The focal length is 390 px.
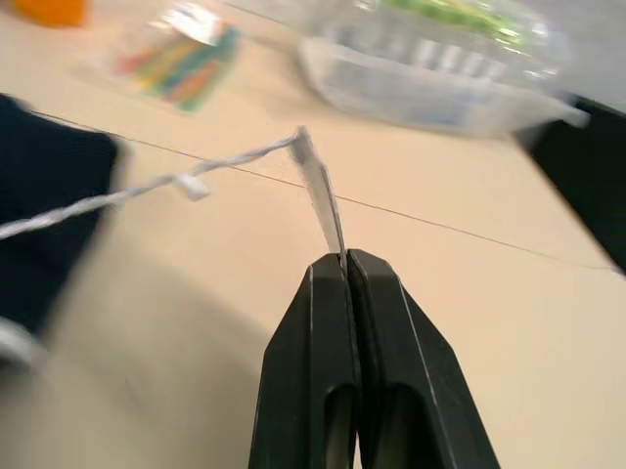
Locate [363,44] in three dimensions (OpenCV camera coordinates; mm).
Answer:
(56, -193, 395)

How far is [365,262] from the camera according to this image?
0.270 ft

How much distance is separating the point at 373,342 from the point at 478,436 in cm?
2.0

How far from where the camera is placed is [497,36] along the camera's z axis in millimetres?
427

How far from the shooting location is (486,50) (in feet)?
1.415

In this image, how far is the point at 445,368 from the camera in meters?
0.061

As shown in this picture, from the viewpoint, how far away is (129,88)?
0.291m

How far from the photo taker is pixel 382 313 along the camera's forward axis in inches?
2.64

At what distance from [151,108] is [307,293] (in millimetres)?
253

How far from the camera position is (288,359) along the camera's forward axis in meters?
0.062

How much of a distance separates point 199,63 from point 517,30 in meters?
0.359

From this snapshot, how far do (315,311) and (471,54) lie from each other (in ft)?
1.494

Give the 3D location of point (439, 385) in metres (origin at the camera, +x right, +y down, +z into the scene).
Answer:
(0.020, 0.023, 0.058)

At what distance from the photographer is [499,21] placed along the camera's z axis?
427 millimetres

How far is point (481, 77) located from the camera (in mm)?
444

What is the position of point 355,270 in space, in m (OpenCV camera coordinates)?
(0.010, 0.008, 0.081)
